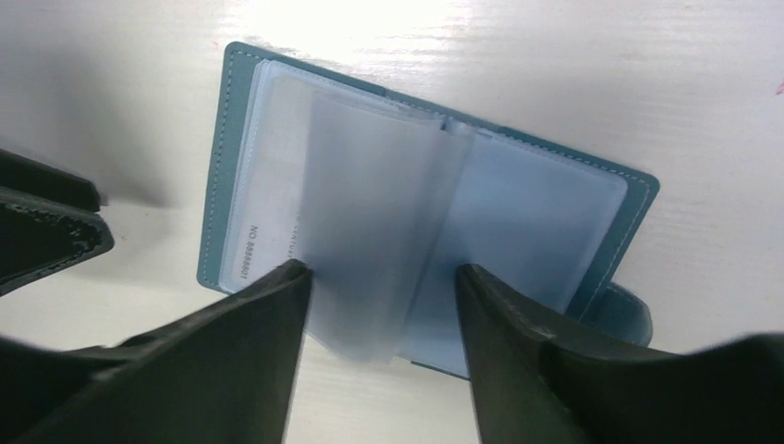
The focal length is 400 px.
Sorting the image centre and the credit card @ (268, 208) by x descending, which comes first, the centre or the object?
the centre

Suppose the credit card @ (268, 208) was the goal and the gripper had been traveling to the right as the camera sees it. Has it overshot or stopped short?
overshot

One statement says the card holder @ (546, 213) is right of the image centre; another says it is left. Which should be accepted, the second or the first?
the first

